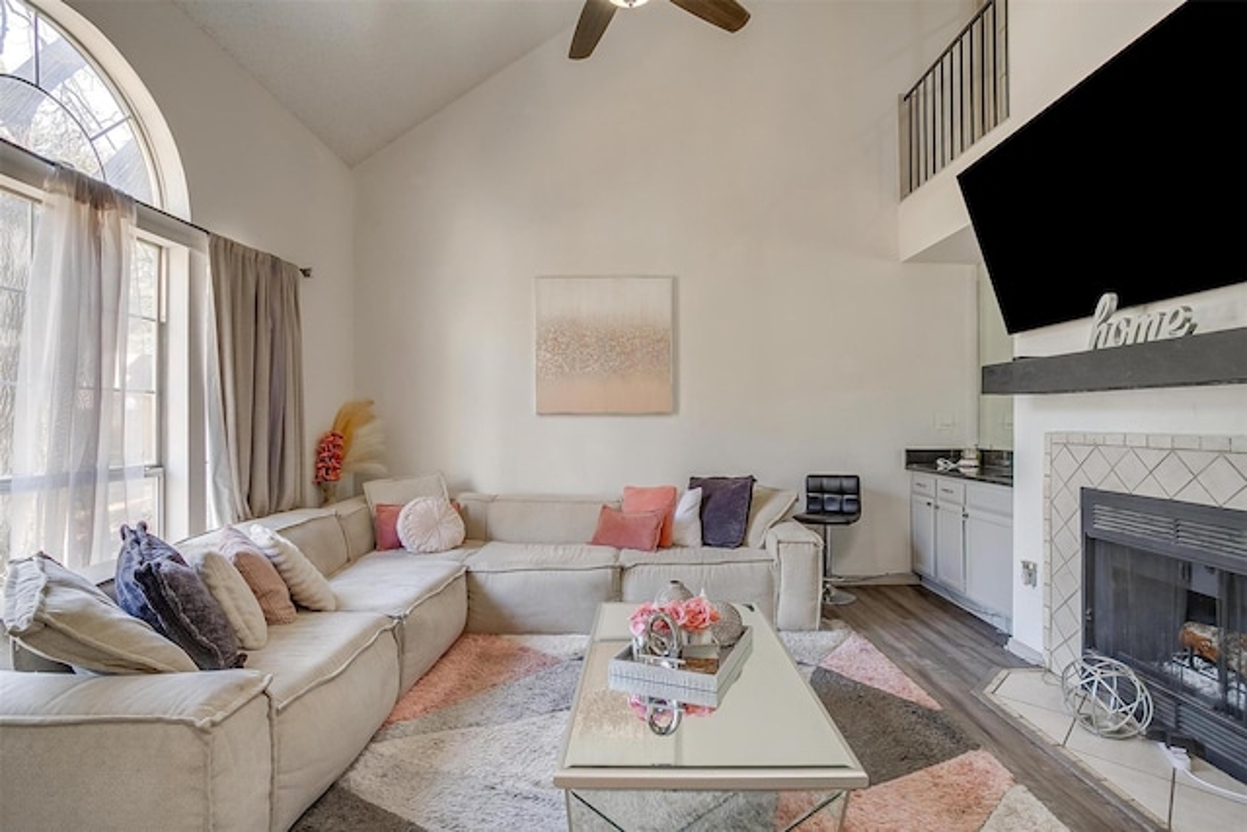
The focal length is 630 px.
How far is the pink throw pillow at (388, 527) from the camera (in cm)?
377.7
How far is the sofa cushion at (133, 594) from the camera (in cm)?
193.6
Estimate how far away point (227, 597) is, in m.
2.088
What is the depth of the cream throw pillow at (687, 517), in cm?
389.3
